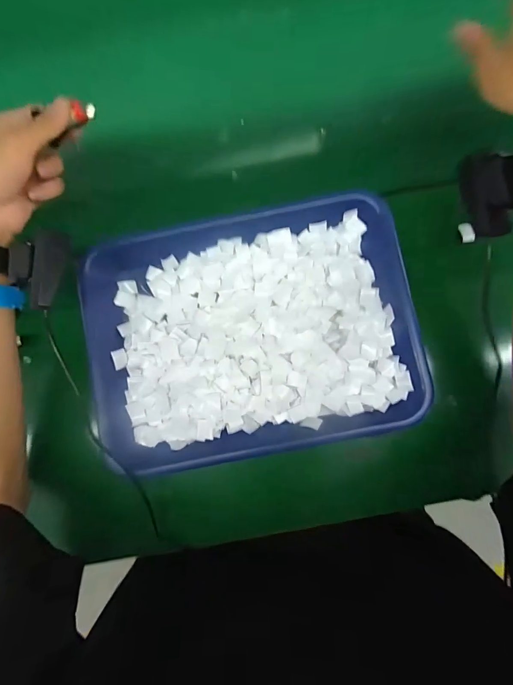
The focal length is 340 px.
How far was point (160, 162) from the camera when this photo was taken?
2.212 feet

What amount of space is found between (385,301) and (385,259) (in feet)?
0.147

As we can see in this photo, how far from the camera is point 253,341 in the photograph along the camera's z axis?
1.212 feet

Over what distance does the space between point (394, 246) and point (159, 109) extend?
0.550 metres

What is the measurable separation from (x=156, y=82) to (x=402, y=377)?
2.168ft

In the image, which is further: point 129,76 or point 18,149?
point 129,76

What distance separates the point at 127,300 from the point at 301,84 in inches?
24.08

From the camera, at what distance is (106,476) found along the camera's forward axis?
0.434 meters

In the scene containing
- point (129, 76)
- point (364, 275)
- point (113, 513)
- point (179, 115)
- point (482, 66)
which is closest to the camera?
point (482, 66)

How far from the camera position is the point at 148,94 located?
61.0 centimetres

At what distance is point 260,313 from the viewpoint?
370 millimetres

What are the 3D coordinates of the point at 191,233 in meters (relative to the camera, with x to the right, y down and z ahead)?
(-0.073, -0.122, 0.373)

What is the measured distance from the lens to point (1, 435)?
30.4 centimetres

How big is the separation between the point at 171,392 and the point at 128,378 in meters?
0.054

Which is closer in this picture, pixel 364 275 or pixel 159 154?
pixel 364 275

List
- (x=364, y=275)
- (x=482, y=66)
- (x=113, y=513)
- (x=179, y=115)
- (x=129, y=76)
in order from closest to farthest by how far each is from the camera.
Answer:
(x=482, y=66), (x=364, y=275), (x=113, y=513), (x=129, y=76), (x=179, y=115)

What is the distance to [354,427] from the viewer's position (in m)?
0.356

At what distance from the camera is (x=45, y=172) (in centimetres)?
31.1

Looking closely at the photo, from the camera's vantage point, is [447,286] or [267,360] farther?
[447,286]

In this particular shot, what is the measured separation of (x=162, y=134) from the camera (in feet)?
2.155

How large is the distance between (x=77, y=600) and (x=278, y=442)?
0.242m

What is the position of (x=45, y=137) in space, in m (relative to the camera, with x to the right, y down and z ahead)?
(-0.186, -0.181, 0.293)

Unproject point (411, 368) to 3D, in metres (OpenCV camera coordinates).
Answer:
(0.159, 0.027, 0.347)
